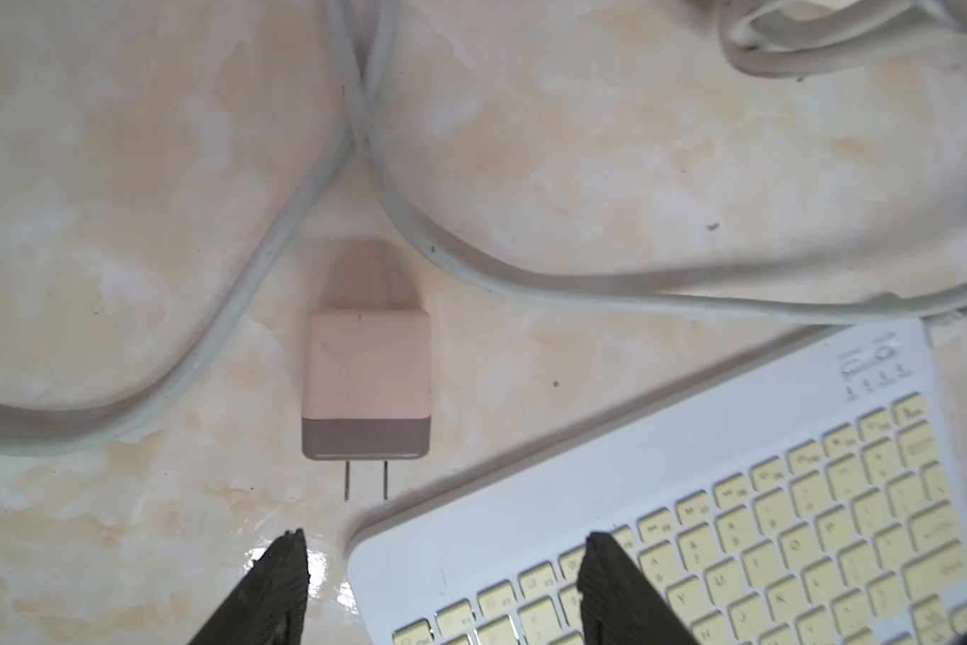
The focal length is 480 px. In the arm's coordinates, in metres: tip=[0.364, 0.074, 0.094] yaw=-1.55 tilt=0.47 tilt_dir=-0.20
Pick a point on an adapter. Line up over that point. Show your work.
Adapter: at (366, 387)
Where the gripper would land: (417, 468)
Gap right in the image ≈ -0.016 m
Gap up in the image ≈ 0.023 m
Image right, in the arm's axes = (cos(yaw), sin(yaw)) = (cos(-1.55), sin(-1.55)) = (0.021, -1.000)
Image up, in the arm's axes = (-sin(yaw), cos(yaw)) = (1.000, 0.021)
Move = gap right · image right + gap up · image up = -0.016 · (0.021, -1.000) + 0.023 · (1.000, 0.021) = (0.023, 0.016) m
Goal = tip + move = (0.364, 0.074) + (0.023, 0.016) = (0.387, 0.090) m
Distance to move = √(0.023² + 0.016²) = 0.028 m
Lined up already (within 0.02 m)? 0.028 ≥ 0.02, so no
